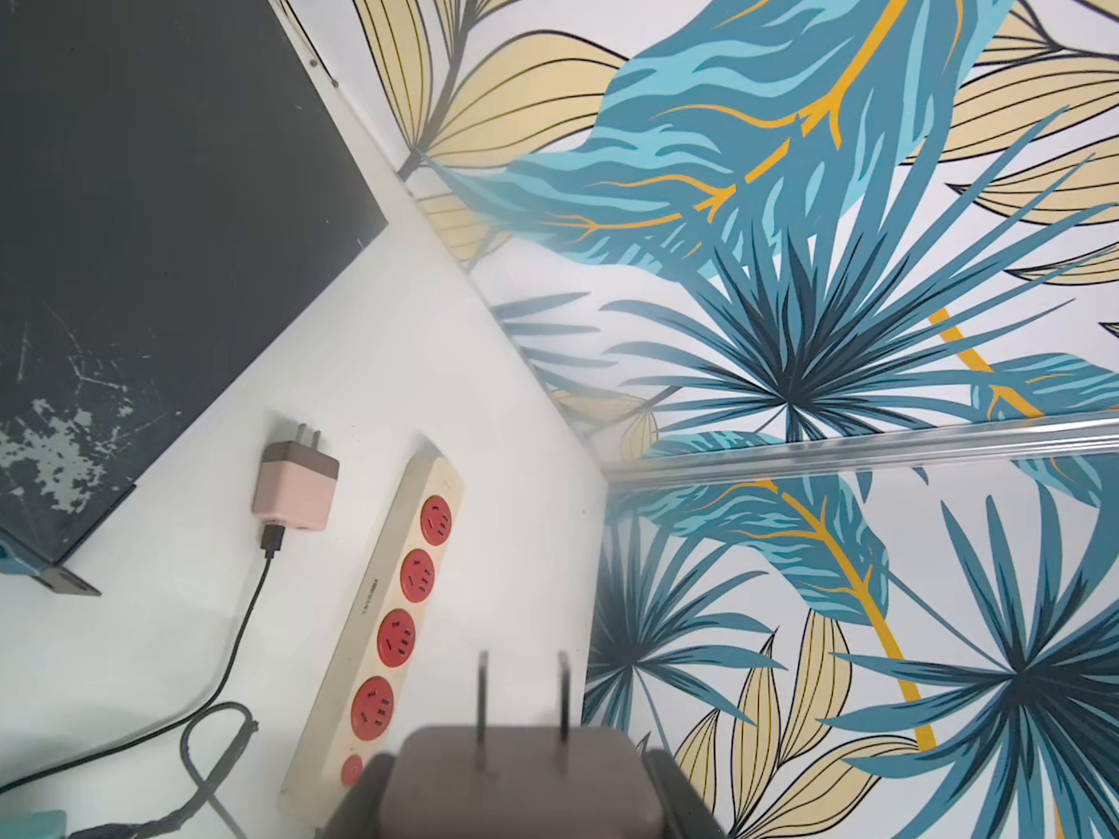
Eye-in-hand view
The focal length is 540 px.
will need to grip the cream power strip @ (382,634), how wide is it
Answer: 51 mm
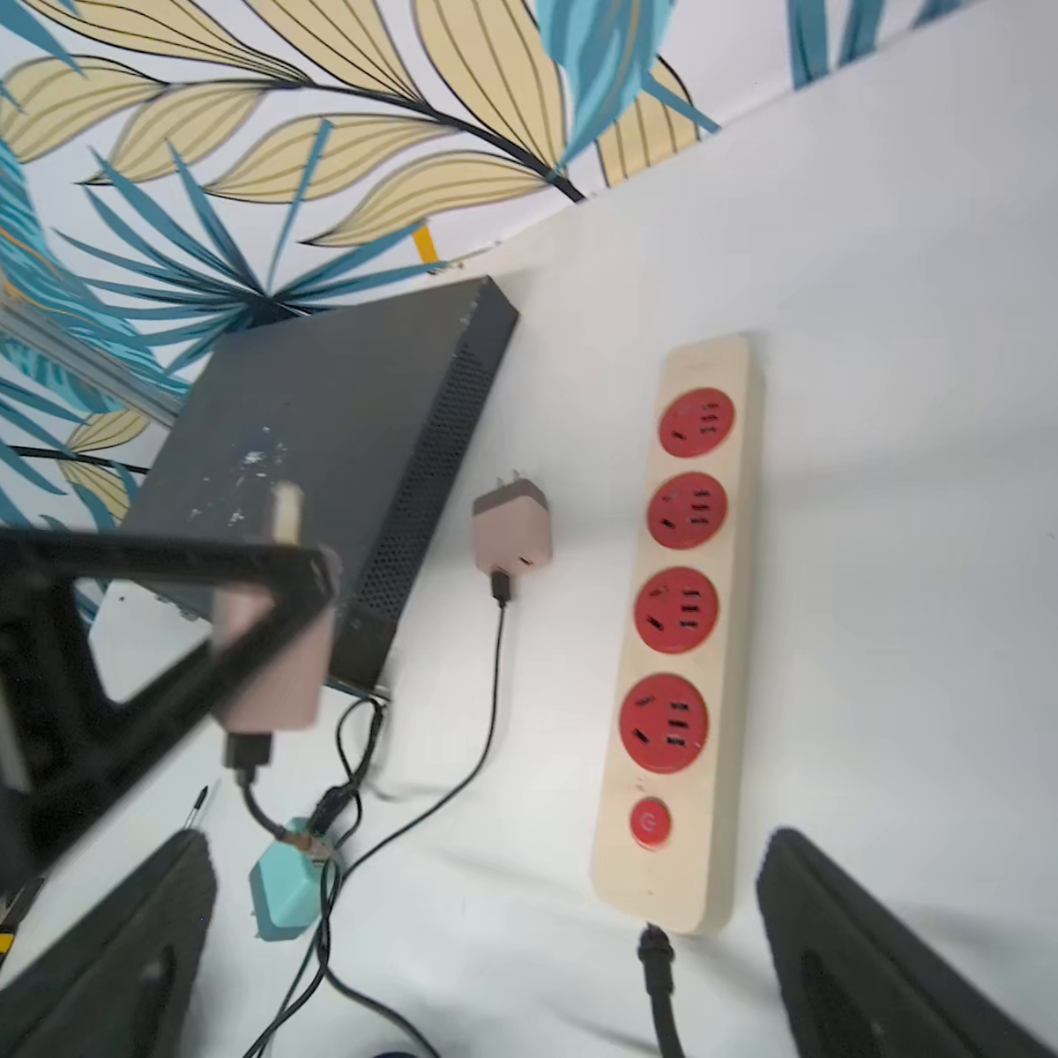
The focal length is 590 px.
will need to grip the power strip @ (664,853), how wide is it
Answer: 50 mm
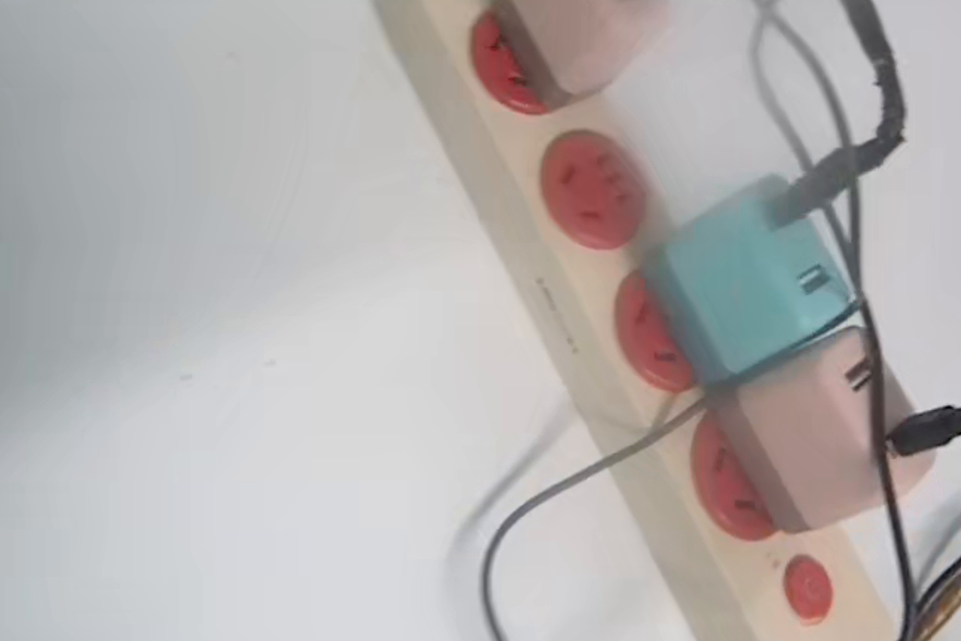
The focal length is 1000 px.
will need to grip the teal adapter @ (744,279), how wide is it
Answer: 49 mm
